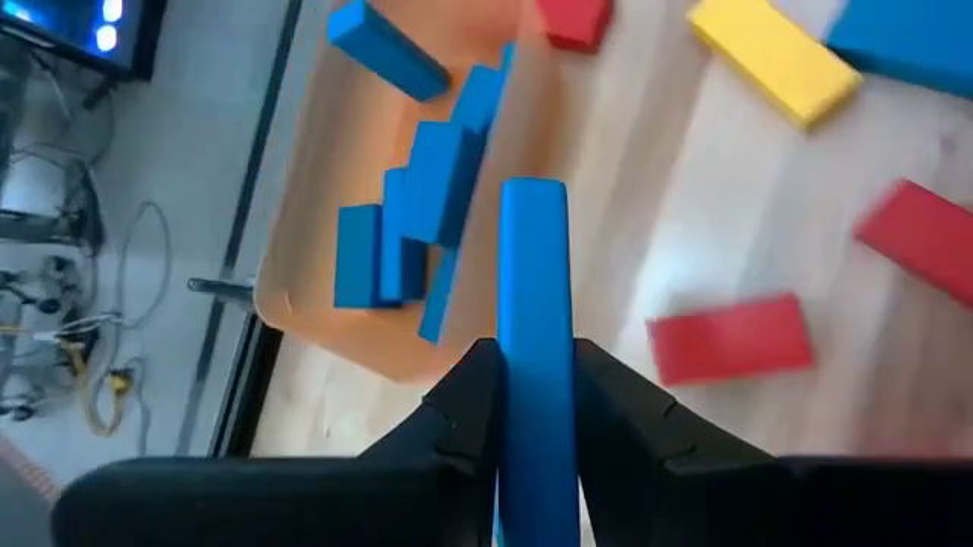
Suppose the frame gets spun around a half turn. Would the blue block @ x=362, y=32 then be to the left or right of the red block @ x=741, y=341? Answer: right
If someone viewed this photo upside down, would the yellow block @ x=806, y=78 look lower than the red block @ x=741, y=341 to them? Answer: yes
To pass between the red block @ x=741, y=341 and the blue block @ x=362, y=32 without going around either, which side of the red block @ x=741, y=341 should the fingers skim past, right or left? Answer: left
Printing this photo line by line beginning at the top, would the blue block @ x=362, y=32 start printing later than the red block @ x=741, y=341? Answer: no
